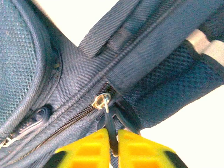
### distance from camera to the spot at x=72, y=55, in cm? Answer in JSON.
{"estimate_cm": 10.3}

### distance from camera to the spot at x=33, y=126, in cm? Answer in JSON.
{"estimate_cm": 11.1}

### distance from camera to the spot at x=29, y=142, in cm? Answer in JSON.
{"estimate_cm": 12.2}

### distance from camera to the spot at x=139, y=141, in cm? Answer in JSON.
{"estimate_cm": 7.2}

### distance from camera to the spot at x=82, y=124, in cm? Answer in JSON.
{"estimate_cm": 11.5}

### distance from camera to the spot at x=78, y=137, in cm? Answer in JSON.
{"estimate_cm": 12.4}

